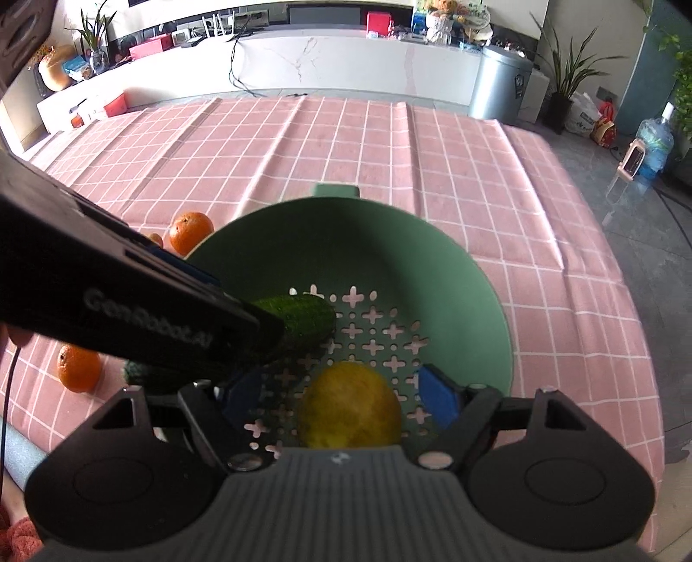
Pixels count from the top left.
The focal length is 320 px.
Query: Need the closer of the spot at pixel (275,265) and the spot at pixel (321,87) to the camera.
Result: The nearer one is the spot at pixel (275,265).
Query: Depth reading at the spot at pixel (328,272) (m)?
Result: Looks like 0.248 m.
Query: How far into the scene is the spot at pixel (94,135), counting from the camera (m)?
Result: Roughly 0.472 m from the viewpoint.
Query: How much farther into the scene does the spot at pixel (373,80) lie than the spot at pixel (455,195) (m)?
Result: 1.041 m more distance.
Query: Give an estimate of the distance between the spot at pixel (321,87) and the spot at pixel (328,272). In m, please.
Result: Close to 1.590 m.
